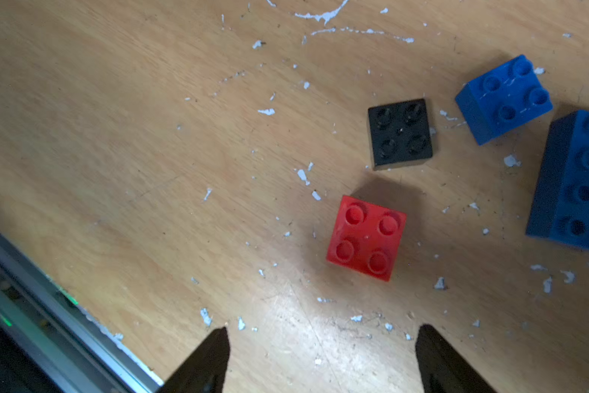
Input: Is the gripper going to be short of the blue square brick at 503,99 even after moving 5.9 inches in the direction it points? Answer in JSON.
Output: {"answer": false}
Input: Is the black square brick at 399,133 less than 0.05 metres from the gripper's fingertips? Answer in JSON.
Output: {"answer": false}
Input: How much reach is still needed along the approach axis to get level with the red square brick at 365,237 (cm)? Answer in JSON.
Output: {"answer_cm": 3.7}
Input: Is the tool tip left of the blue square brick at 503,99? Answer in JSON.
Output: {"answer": true}
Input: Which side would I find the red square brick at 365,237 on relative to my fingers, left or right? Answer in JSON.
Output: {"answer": "right"}
